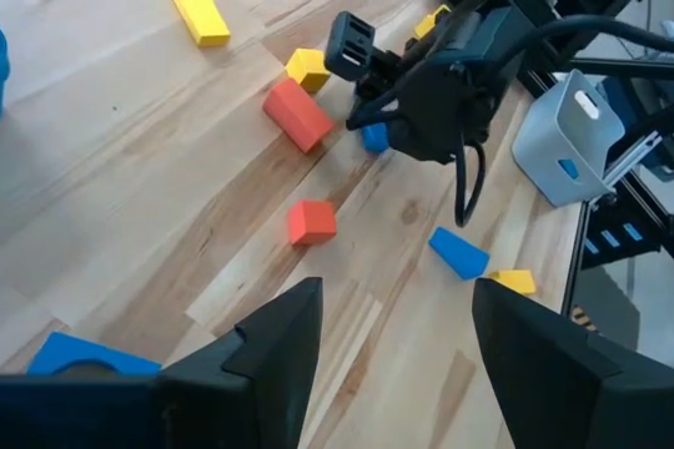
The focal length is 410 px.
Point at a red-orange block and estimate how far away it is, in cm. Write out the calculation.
Pixel: (292, 107)
Edge pixels: (273, 88), (320, 138)
Span in the image = √((320 − 273)² + (138 − 88)²) = 69 px
Real span ≈ 6.1 cm
Depth = focal length × real span / span in the image = 410 × 6.1 / 69 = 36.2 cm
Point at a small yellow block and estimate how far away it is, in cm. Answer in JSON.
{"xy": [517, 276], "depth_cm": 48.3}
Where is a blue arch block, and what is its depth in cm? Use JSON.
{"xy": [64, 351], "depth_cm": 22.1}
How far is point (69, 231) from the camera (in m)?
0.265
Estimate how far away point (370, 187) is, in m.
0.424
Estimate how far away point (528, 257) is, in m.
0.535
